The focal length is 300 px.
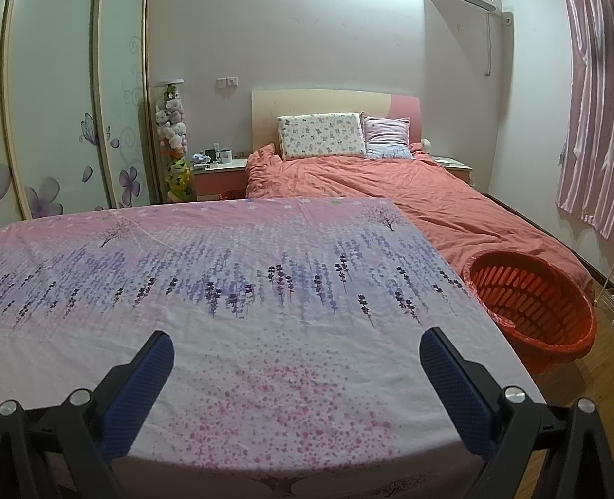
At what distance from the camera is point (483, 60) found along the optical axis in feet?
7.25

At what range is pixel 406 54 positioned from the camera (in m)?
2.15

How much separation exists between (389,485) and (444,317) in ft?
0.67

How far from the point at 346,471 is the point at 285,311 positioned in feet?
0.65

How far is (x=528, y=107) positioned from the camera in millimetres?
2104

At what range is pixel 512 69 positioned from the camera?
212.7 cm

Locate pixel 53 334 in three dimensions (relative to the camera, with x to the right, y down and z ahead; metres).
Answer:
(-0.318, 0.107, 0.264)

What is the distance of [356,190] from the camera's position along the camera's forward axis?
1580 mm

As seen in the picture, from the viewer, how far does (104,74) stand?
49.07 inches

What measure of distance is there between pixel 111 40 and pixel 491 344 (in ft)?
7.29

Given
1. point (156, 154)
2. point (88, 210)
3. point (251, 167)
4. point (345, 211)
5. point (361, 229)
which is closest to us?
point (361, 229)

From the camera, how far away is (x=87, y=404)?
58 mm

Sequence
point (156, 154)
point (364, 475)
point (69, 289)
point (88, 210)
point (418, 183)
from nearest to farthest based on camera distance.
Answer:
point (364, 475)
point (69, 289)
point (88, 210)
point (418, 183)
point (156, 154)

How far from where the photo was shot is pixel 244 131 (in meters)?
2.30

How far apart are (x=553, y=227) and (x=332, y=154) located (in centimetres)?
214.7

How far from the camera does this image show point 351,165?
2018mm

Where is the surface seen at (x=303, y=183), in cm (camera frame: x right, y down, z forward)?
(-1.8, -36.7, 164.4)

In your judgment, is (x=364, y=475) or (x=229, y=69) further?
(x=229, y=69)

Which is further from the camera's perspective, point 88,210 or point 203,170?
point 203,170

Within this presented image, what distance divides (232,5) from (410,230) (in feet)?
7.92

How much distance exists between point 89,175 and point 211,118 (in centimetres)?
119.0

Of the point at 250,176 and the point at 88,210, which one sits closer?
the point at 88,210

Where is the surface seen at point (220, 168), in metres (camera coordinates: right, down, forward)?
(-0.634, -0.594, 2.085)
